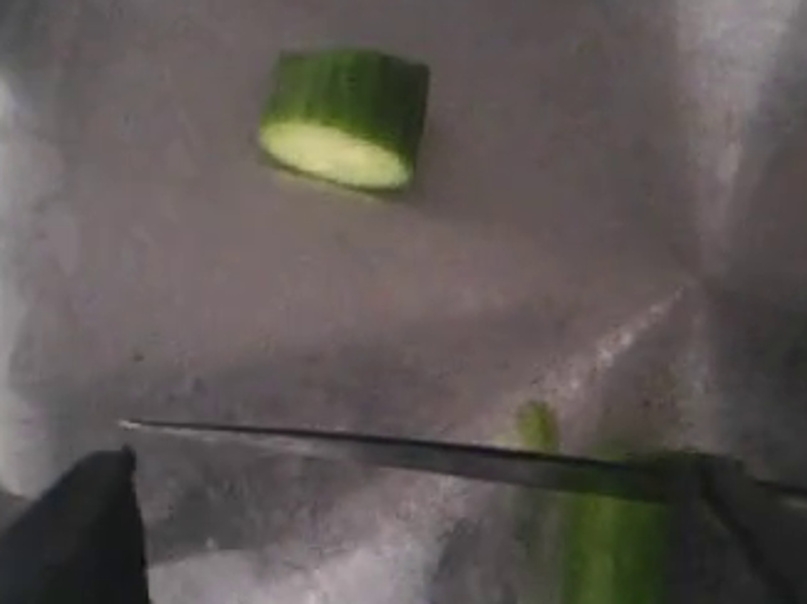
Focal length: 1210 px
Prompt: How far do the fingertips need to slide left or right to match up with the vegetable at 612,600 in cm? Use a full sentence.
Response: The horizontal offset in the image from the tool tip to the vegetable at 612,600 is 2.7 cm to the right.

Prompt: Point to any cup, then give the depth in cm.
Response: I can't tell, because I don't see any cup.

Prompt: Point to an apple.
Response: I don't see the apple anywhere in the frame.

